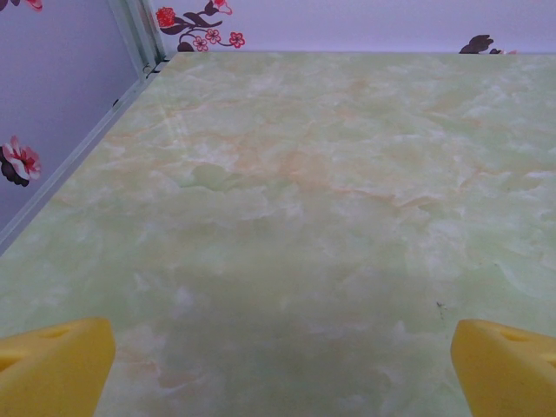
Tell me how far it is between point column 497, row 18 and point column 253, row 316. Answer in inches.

15.8 inches

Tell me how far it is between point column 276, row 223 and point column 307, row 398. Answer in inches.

4.0 inches

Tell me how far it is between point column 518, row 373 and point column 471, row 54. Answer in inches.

16.5 inches

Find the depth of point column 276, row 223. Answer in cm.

21.9 centimetres

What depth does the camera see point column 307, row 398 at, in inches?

5.9 inches

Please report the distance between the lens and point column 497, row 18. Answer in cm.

36.0 centimetres

